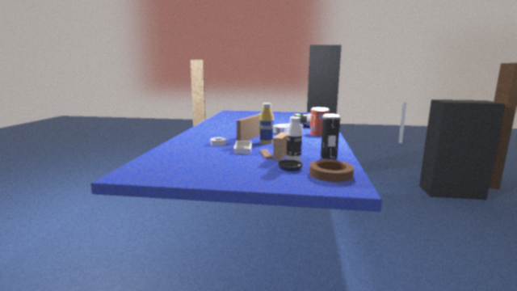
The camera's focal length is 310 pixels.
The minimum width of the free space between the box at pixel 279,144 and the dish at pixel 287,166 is 4.0 centimetres.
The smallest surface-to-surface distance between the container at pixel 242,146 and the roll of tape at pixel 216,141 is 4.5 centimetres.
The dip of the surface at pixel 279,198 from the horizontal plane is 88°.
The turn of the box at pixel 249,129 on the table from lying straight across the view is 63°.
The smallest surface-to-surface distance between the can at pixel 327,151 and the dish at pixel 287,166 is 10.4 centimetres.
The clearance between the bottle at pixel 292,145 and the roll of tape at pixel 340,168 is 8.5 centimetres.
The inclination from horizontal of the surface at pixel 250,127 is 90°.
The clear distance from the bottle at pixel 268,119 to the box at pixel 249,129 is 5.1 centimetres.
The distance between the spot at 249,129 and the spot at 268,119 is 11.0 centimetres.
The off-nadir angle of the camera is 76°.
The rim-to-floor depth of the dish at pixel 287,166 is 1.1 centimetres.
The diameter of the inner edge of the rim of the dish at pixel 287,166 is 6.2 centimetres.
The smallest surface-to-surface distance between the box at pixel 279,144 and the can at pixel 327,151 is 10.4 centimetres.
